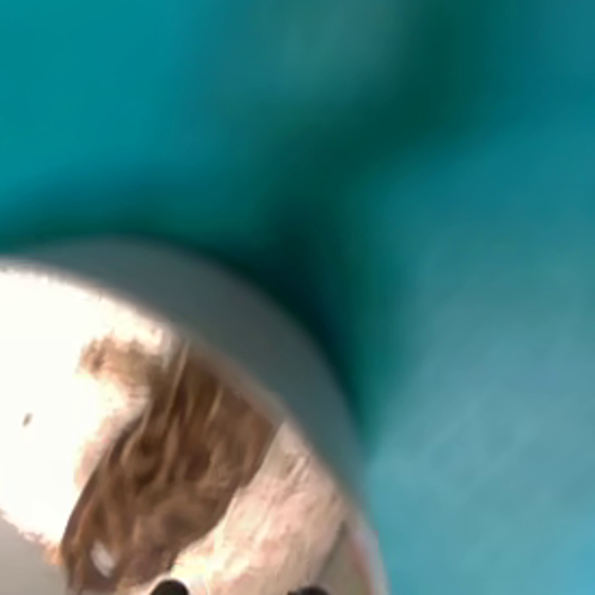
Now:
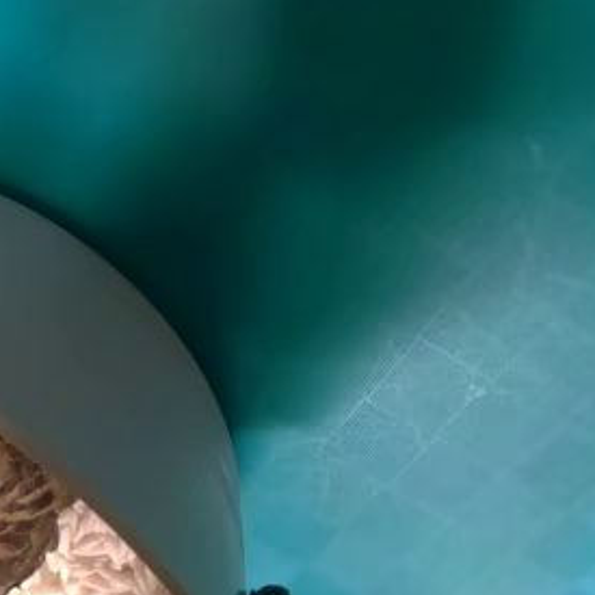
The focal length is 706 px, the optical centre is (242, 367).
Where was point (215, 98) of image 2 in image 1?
[367, 216]
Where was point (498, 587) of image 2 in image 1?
[546, 580]
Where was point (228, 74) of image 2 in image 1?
[377, 202]
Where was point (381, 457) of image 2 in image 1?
[461, 469]
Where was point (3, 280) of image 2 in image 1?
[234, 327]
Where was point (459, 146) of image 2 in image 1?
[528, 255]
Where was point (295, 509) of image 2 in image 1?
[392, 507]
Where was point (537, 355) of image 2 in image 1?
[579, 399]
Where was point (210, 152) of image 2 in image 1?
[359, 250]
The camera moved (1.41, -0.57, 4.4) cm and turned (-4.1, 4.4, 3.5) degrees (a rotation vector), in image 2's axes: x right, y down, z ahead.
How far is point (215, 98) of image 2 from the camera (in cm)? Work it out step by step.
Match in image 1: (367, 216)
Lens distortion: small
Without the rotation = (367, 216) rotated by (4.1, -4.4, -3.5) degrees = (302, 158)
Parallax in x = 302 − 215 = 87 px
Pixels from centre = 302 − 242 = 60 px
Depth = (focal length × move right − pixels from centre × move ahead) ÷ parallax = (706 × 1.41 − 60 × 4.4) ÷ 87 = (995.46 − 264) ÷ 87 = 731.46 ÷ 87 = 8.4 cm
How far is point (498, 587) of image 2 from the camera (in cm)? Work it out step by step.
Match in image 1: (546, 580)
Lens distortion: small
Without the rotation = (546, 580) rotated by (4.1, -4.4, -3.5) degrees = (489, 504)
Parallax in y = 504 − 587 = -83 px
Pixels from centre = 504 − 367 = 137 px
Depth = (focal length × move down − pixels from centre × move ahead) ÷ parallax = (706 × (-0.57) − 137 × 4.4) ÷ (-83) = (-402.42 − 602.8) ÷ (-83) = -1005.22 ÷ (-83) = 12.1 cm
